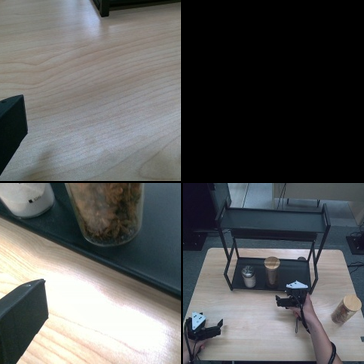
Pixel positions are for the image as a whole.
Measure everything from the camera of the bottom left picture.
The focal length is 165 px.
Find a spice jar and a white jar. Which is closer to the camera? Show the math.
Spice jar: pixel (105, 209), depth ~ 13.0 cm
White jar: pixel (23, 196), depth ~ 17.1 cm
Comparison: 13.0 < 17.1
Answer: spice jar
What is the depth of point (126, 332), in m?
0.126
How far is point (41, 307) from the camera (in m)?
0.081
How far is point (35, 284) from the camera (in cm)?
7.8
